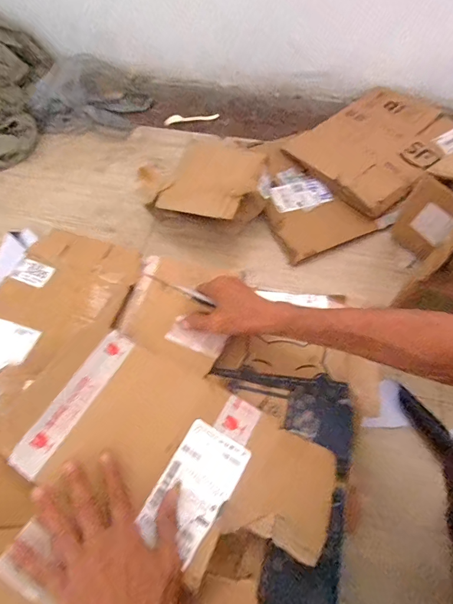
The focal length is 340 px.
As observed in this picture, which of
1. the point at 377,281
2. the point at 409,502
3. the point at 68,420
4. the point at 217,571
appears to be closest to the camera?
the point at 217,571

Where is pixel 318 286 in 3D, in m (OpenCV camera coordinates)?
(0.182, -0.031, 0.668)

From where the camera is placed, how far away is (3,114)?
0.866m

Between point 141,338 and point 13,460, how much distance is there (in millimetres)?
196

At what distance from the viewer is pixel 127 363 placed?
0.447 metres

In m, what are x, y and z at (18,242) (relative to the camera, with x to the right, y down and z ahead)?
(-0.438, -0.125, 0.712)

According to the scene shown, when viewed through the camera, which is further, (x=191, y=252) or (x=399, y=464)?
(x=191, y=252)

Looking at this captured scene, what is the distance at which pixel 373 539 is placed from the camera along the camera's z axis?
0.489 metres

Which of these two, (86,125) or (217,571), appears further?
(86,125)

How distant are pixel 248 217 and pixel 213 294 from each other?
0.326 m

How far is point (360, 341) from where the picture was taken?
1.202 ft

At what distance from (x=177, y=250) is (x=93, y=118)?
1.635ft

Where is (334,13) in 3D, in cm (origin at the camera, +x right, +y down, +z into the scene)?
(26.7, -71.1, 83.4)

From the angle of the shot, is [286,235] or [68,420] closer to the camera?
[68,420]

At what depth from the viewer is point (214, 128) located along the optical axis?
936 millimetres

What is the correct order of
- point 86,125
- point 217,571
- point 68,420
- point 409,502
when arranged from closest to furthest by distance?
point 217,571 < point 68,420 < point 409,502 < point 86,125

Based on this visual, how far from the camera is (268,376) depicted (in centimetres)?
45.6

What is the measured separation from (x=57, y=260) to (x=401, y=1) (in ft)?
2.960

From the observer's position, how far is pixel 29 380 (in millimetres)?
420

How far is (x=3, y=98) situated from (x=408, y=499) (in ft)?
4.077

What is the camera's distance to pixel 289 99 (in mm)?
988

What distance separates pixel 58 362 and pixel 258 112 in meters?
0.933

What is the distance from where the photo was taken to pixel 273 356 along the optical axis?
0.467m
